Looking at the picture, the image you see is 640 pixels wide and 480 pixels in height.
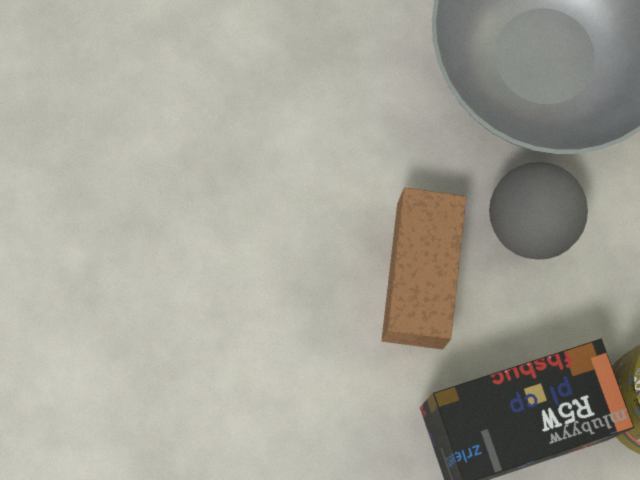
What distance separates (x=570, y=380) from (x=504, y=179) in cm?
14.8

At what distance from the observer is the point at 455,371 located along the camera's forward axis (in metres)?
1.186

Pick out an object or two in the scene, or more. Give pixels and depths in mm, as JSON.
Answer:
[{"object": "ball", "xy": [538, 210], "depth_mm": 1146}]

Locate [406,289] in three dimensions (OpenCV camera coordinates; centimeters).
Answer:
(5.7, 3.3, 114.9)

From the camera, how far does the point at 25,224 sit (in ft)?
3.909

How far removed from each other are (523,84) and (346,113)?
12.8 cm

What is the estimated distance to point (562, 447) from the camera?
110.2 cm

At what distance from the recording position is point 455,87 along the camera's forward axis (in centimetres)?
118.5

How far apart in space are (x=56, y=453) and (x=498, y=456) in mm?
296

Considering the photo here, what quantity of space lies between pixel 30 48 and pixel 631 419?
487 mm

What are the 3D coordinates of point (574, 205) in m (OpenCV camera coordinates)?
(0.170, -0.023, 1.154)

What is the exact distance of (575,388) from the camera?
1.110 meters

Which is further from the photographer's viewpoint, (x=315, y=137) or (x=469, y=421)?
(x=315, y=137)

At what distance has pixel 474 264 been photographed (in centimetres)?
120.3

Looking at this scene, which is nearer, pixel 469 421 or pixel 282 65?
pixel 469 421

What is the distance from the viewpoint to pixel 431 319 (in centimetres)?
114.5

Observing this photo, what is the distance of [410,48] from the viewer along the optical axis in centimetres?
123.5
